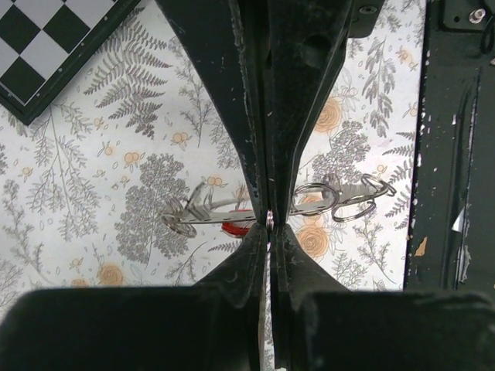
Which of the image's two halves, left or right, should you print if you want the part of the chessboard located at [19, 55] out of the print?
right
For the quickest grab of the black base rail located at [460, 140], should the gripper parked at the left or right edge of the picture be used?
right
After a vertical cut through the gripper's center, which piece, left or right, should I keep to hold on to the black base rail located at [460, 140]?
right
